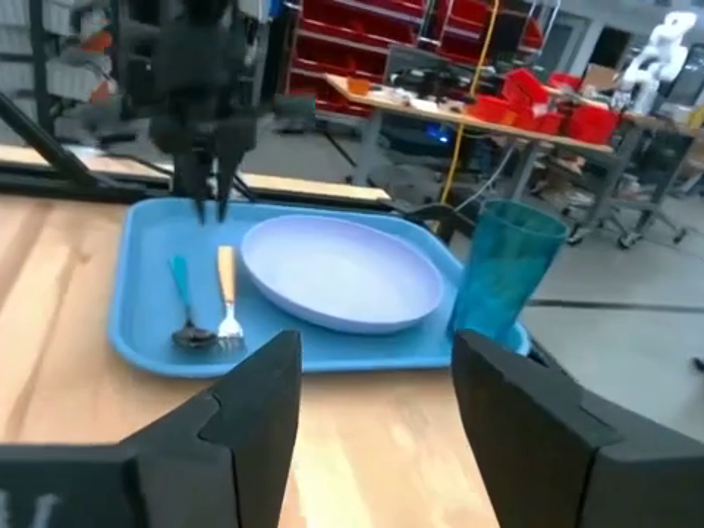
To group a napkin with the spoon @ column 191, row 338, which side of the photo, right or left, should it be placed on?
left
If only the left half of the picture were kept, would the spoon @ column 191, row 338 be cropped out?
no
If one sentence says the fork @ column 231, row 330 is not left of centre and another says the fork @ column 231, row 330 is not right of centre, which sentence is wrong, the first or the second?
the first
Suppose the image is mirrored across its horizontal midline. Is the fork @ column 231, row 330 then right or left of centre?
left
